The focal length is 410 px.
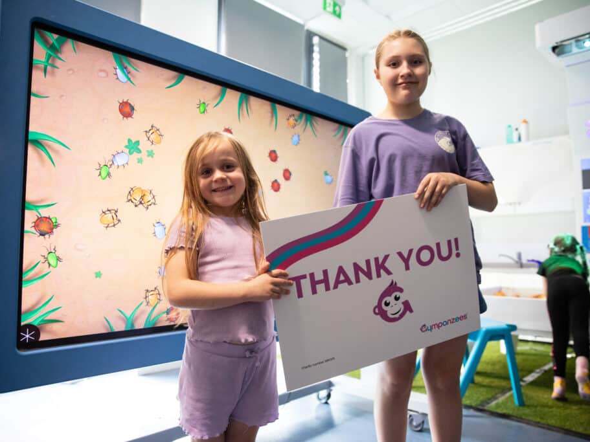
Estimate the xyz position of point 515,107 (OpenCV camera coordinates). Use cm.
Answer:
(225, -116, 423)

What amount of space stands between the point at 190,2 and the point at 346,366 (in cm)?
345

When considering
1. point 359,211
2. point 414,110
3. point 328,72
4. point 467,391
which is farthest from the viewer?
point 328,72

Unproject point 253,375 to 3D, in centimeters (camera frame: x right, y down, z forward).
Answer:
(-8, 31, 83)

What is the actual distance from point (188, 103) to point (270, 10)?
3.21 meters

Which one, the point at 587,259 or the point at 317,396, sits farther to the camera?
the point at 587,259

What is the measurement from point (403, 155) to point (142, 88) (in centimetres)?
71

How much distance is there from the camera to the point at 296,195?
1519mm

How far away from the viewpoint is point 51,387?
2.56 meters

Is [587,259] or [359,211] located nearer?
[359,211]

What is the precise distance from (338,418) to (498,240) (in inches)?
124

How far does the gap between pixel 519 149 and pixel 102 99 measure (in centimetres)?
381

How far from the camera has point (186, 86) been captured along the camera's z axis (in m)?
1.20

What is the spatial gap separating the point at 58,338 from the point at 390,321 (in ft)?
2.46

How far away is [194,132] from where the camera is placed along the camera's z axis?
122cm

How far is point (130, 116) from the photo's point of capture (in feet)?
3.56

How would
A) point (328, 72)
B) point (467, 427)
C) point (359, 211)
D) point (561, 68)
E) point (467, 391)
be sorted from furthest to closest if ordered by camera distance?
1. point (561, 68)
2. point (328, 72)
3. point (467, 391)
4. point (467, 427)
5. point (359, 211)

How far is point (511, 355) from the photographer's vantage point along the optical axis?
2052mm

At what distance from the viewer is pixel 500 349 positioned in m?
3.22

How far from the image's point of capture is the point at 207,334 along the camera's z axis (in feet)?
2.65

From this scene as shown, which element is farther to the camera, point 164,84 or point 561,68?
point 561,68

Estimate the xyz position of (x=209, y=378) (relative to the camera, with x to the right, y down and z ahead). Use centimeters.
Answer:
(-16, 30, 79)

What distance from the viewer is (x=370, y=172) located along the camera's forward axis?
98 centimetres
